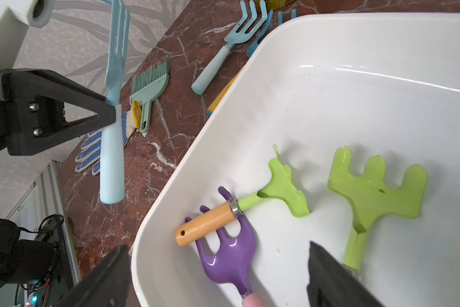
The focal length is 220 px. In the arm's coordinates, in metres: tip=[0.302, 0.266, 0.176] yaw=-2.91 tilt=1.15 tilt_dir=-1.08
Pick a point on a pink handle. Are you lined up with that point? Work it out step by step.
Pink handle: at (251, 303)
Spot straight below the gripper: (301, 276)
Gap right in the picture ≈ -0.045 m
Gap up in the picture ≈ -0.020 m
Picture right, in the arm's axes = (cos(yaw), sin(yaw)) = (cos(-2.91), sin(-2.91)) = (-0.973, -0.230)
Picture up, in the arm's axes = (-sin(yaw), cos(yaw)) = (0.230, -0.973)
Move = gap right * picture right + gap up * picture up = -0.045 * (-0.973, -0.230) + (-0.020) * (0.230, -0.973) = (0.039, 0.030) m
Target = tip + move = (0.302, 0.266) + (0.039, 0.030) = (0.341, 0.296) m
Length of the move = sqrt(0.039^2 + 0.030^2) = 0.049 m
Lined up (within 0.02 m)? 0.049 >= 0.02, so no
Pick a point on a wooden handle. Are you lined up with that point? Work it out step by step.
Wooden handle: at (217, 217)
Spot straight below the gripper: (301, 276)
Gap right in the picture ≈ -0.078 m
Gap up in the picture ≈ 0.055 m
Picture right, in the arm's axes = (cos(yaw), sin(yaw)) = (cos(-2.91), sin(-2.91)) = (-0.973, -0.230)
Picture up, in the arm's axes = (-sin(yaw), cos(yaw)) = (0.230, -0.973)
Move = gap right * picture right + gap up * picture up = -0.078 * (-0.973, -0.230) + 0.055 * (0.230, -0.973) = (0.089, -0.036) m
Target = tip + move = (0.302, 0.266) + (0.089, -0.036) = (0.391, 0.230) m
Length of the move = sqrt(0.089^2 + (-0.036)^2) = 0.096 m
Lined up (within 0.02 m)? 0.096 >= 0.02, so no
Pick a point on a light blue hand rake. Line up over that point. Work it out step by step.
Light blue hand rake: at (119, 39)
Spot straight below the gripper: (301, 276)
Gap right in the picture ≈ -0.090 m
Gap up in the picture ≈ 0.172 m
Picture right, in the arm's axes = (cos(yaw), sin(yaw)) = (cos(-2.91), sin(-2.91)) = (-0.973, -0.230)
Picture up, in the arm's axes = (-sin(yaw), cos(yaw)) = (0.230, -0.973)
Move = gap right * picture right + gap up * picture up = -0.090 * (-0.973, -0.230) + 0.172 * (0.230, -0.973) = (0.127, -0.147) m
Target = tip + move = (0.302, 0.266) + (0.127, -0.147) = (0.429, 0.119) m
Length of the move = sqrt(0.127^2 + (-0.147)^2) = 0.194 m
Lined up before moving (within 0.02 m)? 0.194 >= 0.02, so no
